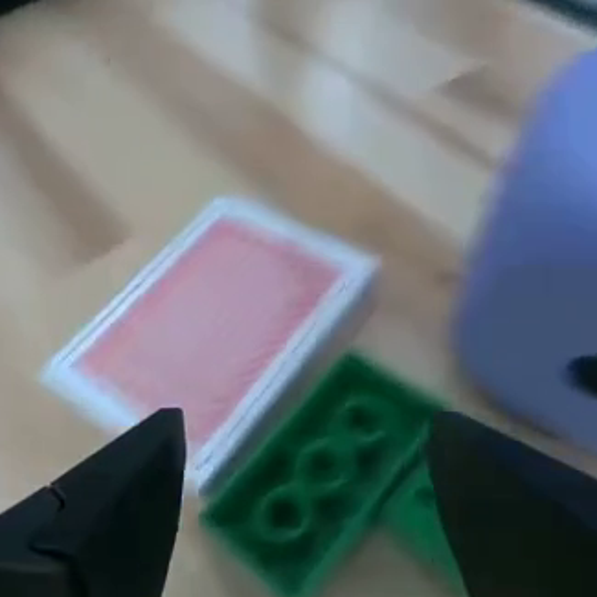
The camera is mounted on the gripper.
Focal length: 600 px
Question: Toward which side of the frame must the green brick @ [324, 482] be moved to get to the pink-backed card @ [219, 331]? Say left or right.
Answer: Left

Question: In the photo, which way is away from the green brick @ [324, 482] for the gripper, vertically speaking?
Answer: Up

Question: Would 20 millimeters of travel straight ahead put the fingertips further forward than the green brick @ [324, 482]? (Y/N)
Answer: N

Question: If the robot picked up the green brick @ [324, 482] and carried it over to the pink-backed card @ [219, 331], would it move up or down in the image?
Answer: Up

